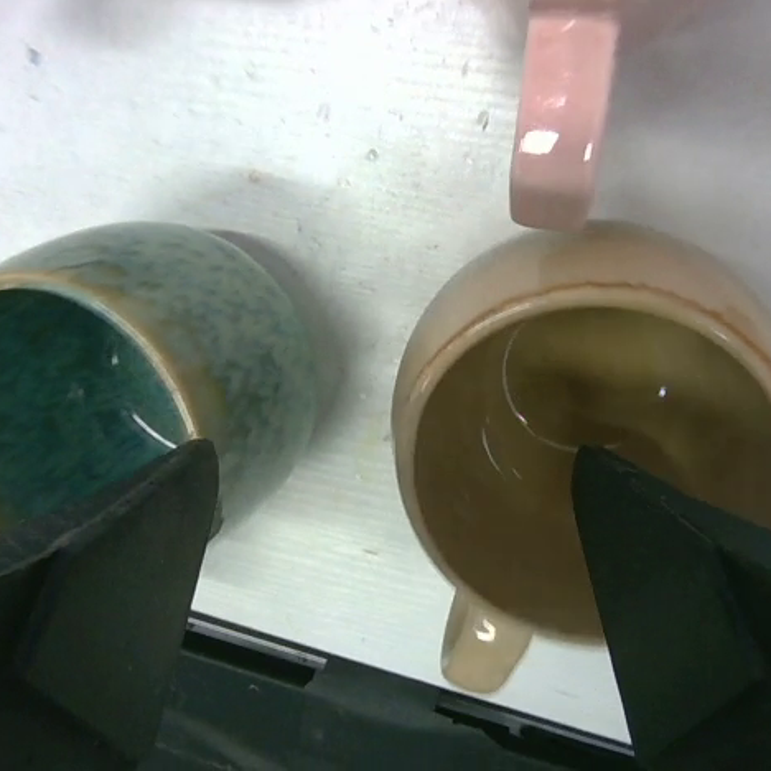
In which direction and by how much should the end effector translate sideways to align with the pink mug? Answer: right 0.031 m
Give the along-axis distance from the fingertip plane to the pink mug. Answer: about 0.027 m
